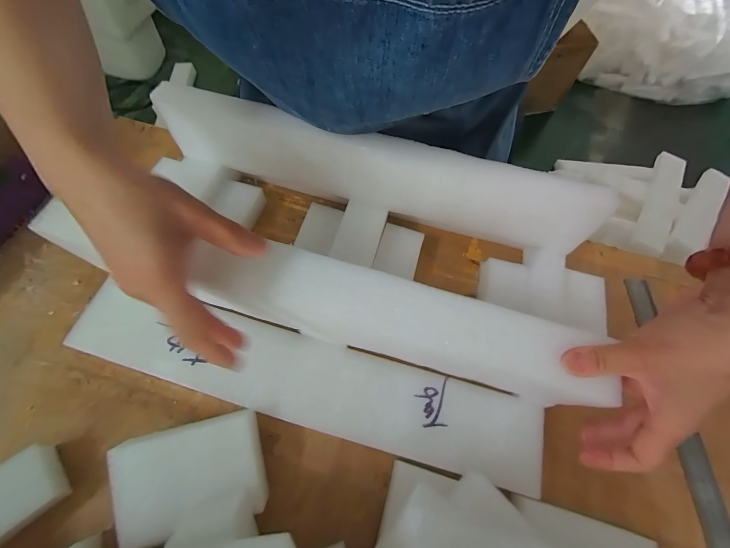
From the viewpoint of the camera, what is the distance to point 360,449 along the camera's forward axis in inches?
12.38

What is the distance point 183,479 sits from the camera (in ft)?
0.877

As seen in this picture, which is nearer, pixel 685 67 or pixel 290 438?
pixel 290 438

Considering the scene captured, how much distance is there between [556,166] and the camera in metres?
1.308

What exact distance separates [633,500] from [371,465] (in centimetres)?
25.5

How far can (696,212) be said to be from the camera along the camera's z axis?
0.962 m

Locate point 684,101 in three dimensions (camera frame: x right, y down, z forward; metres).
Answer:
(1.556, -0.843, 1.524)

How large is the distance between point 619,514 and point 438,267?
30.1 centimetres

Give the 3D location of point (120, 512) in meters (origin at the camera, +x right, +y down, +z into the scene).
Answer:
(-0.196, 0.192, 0.251)

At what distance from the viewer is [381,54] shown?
0.587ft

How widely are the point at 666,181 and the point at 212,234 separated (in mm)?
1407

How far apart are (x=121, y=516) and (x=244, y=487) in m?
0.094

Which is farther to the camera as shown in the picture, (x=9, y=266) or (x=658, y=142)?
(x=658, y=142)

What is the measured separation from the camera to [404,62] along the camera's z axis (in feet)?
0.586

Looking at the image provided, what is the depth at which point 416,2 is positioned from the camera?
14.5 cm

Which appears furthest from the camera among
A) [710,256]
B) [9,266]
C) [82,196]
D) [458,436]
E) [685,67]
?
[685,67]

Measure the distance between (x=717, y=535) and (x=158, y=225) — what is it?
55.0 centimetres

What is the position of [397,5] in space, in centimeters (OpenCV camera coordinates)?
(1.6, -12.9, 15.0)

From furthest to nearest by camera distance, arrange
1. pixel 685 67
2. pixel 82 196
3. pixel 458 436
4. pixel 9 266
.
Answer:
pixel 685 67 → pixel 9 266 → pixel 458 436 → pixel 82 196

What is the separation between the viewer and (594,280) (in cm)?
35.9

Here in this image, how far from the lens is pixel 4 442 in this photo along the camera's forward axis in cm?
30.0

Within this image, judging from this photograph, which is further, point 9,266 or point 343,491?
point 9,266

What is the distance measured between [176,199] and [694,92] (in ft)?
7.589
